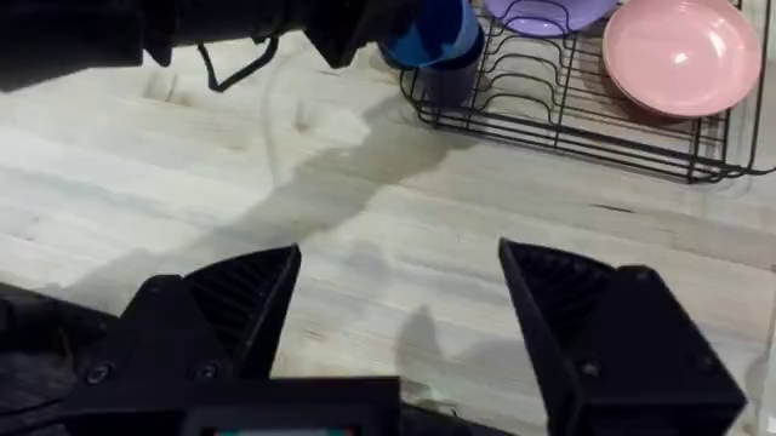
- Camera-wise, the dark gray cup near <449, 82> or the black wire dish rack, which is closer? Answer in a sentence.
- The dark gray cup is nearer.
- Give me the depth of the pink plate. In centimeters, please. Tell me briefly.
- Roughly 54.5cm.
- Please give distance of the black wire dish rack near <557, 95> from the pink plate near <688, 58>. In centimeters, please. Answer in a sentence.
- It's about 15.8cm.
